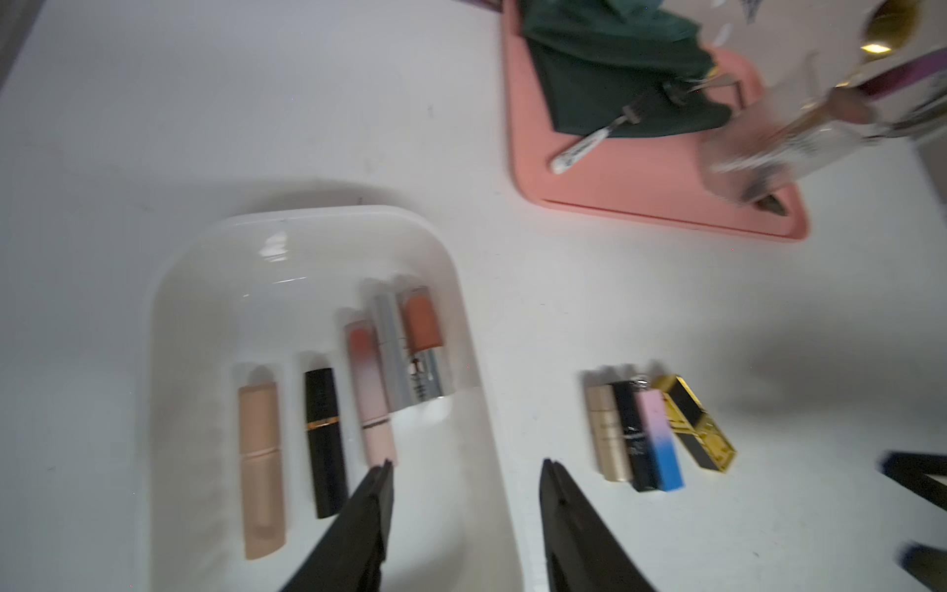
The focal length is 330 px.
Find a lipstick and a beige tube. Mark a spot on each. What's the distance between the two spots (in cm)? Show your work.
Lipstick: at (425, 342), depth: about 23.0 cm
Beige tube: at (261, 465), depth: about 18.7 cm
Gap across the image: about 10.5 cm
Depth gap = 23.0 - 18.7 = 4.3 cm
Straight-line distance = sqrt(gap across the image^2 + depth gap^2) = sqrt(10.5^2 + 4.3^2) = 11.3 cm
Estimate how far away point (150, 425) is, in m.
0.145
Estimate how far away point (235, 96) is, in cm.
27.0
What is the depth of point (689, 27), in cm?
41.9
